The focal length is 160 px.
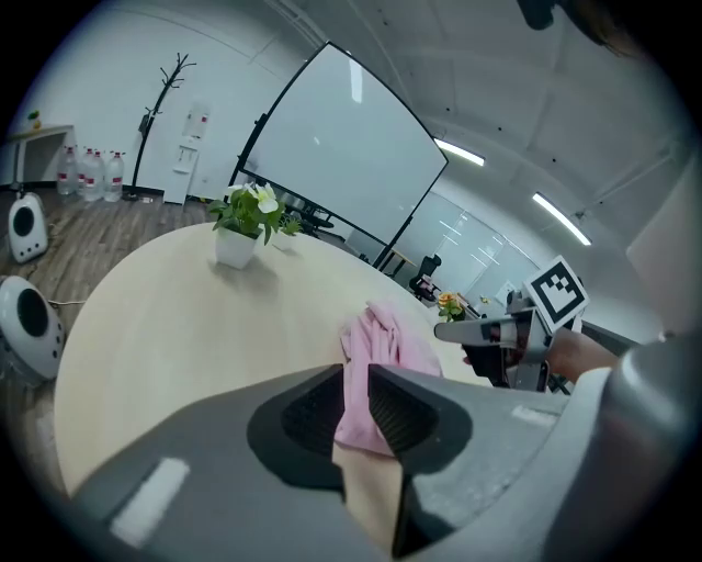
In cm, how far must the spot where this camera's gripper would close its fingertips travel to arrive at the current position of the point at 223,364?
14.5

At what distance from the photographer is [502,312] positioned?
9.107 feet

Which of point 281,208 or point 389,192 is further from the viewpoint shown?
point 389,192

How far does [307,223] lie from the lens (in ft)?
3.560

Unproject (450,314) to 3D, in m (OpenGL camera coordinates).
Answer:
(0.347, -0.108, -0.540)

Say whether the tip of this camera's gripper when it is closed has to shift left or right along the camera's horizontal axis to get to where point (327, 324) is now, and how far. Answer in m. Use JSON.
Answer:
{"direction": "left", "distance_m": 0.052}

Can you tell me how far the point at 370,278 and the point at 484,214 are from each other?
12.691ft

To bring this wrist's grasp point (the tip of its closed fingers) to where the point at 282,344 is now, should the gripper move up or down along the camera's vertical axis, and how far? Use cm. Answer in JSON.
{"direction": "down", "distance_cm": 2.4}

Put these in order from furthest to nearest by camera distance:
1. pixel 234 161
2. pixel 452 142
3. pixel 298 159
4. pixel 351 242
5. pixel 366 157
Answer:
pixel 351 242
pixel 452 142
pixel 234 161
pixel 366 157
pixel 298 159

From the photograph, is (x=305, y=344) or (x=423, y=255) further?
(x=423, y=255)

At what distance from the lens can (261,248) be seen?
1.186 feet

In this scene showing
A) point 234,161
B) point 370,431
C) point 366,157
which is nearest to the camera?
point 370,431

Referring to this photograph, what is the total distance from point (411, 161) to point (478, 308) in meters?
2.696

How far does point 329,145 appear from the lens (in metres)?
0.776

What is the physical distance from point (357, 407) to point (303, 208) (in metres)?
3.136

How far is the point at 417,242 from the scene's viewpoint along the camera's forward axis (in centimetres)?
369.2

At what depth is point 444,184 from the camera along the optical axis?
3.255 meters

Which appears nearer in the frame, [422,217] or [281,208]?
[281,208]

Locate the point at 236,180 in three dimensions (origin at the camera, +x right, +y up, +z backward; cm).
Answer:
(-173.4, 154.3, -192.4)

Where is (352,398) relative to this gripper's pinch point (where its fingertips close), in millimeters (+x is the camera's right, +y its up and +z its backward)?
(-9, -80, -61)

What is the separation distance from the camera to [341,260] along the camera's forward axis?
0.631 metres

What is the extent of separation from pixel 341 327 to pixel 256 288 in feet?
0.534

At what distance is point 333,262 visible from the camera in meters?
0.561

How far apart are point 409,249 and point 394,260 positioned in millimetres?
500

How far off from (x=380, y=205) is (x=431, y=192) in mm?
3264

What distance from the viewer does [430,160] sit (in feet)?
3.326

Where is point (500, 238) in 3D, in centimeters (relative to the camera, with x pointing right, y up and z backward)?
(311.7, 96.4, -275.8)
